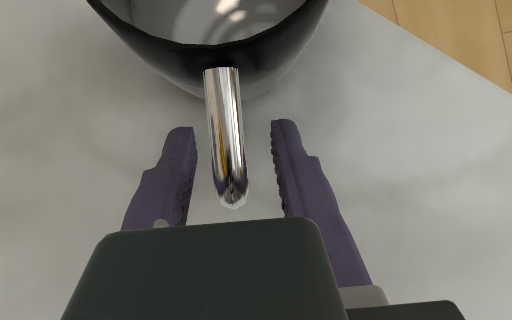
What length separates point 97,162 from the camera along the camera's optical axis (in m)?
0.20

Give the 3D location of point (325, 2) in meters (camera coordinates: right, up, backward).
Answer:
(0.020, 0.046, -0.105)

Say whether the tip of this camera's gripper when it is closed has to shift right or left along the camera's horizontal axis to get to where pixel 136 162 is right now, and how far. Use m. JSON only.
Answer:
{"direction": "left", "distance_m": 0.055}

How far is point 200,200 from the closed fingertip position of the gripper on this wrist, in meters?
0.05

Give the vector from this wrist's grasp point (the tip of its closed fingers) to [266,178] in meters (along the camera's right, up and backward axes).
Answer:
(0.016, -0.020, -0.031)

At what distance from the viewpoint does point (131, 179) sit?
0.645 ft

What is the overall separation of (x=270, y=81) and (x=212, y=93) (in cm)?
5.8

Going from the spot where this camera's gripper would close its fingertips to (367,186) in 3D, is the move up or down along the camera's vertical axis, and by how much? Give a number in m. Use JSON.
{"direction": "down", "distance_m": 0.024}

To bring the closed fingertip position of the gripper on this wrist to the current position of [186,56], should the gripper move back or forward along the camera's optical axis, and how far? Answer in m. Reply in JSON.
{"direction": "back", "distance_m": 0.075}

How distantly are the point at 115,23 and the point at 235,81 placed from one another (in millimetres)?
33

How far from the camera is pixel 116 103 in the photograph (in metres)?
0.19

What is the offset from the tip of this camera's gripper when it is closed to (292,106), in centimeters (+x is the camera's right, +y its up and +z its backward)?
(3.0, 1.9, -2.8)

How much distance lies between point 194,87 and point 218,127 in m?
0.04

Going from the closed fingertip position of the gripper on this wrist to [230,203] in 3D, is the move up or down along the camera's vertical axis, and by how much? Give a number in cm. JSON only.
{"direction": "down", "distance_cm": 2.3}

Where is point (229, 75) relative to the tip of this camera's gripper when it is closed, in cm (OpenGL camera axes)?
(0.3, 1.4, 6.9)

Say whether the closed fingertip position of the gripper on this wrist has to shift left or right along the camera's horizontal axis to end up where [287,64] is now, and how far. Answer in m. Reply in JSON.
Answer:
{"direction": "right", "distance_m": 0.022}

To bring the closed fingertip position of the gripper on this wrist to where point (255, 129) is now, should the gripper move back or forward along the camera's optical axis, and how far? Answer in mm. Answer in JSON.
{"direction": "forward", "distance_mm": 28}

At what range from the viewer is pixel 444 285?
0.21 meters

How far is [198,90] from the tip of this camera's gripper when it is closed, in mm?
32

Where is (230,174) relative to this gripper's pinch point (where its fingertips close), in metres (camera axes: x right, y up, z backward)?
(0.003, -0.014, 0.067)
